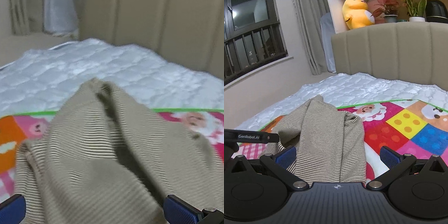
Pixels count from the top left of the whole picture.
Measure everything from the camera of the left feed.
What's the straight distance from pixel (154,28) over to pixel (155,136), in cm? 53.9 cm
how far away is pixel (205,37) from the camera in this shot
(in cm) 63.0 cm
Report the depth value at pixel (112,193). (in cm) 15.8 cm
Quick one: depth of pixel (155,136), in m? 0.287 m
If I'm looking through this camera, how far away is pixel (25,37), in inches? 52.3 in
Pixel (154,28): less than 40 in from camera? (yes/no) yes
